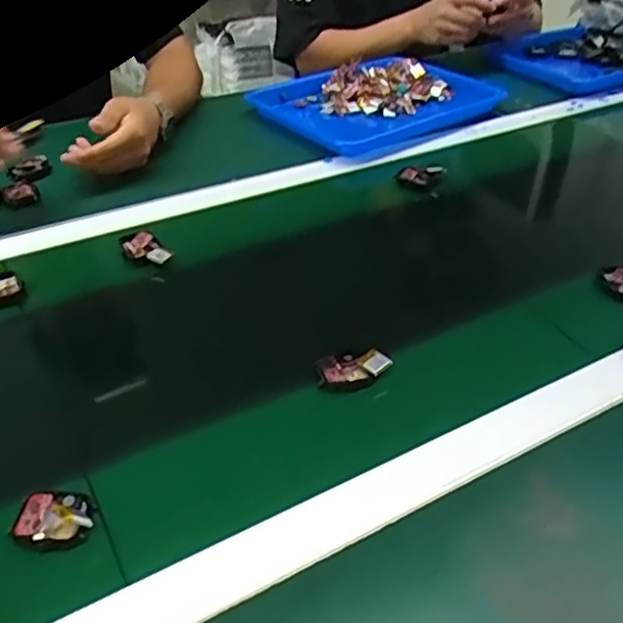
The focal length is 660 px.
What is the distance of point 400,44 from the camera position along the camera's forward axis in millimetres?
1137

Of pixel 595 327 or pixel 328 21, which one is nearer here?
pixel 595 327

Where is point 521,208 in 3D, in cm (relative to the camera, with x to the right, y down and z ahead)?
(81.7, -40.0, 256.6)

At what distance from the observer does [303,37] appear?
1.207 meters

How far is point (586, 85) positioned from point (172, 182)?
68.1 centimetres

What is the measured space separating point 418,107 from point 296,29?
0.367m

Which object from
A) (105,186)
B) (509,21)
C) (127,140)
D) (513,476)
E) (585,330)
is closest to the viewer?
(513,476)

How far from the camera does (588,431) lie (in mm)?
484

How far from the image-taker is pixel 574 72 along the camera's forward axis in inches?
44.64

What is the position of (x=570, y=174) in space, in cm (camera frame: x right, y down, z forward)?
(87.7, -46.5, 223.3)

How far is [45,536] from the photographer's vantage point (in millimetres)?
402

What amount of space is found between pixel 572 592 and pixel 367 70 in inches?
33.33

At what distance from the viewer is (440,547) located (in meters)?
0.411

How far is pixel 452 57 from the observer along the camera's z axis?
130.7cm

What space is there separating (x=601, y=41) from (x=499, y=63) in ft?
0.637

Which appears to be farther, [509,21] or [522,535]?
[509,21]

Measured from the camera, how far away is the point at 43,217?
0.749 meters

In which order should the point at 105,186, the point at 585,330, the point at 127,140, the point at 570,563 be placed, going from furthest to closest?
the point at 105,186
the point at 127,140
the point at 585,330
the point at 570,563

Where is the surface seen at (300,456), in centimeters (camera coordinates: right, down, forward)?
(-0.9, 12.7, 57.9)

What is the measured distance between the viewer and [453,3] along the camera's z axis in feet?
3.489

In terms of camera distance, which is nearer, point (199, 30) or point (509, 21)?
point (509, 21)

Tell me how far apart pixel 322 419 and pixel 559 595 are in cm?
23.5

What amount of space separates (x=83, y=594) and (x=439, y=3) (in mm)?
1013
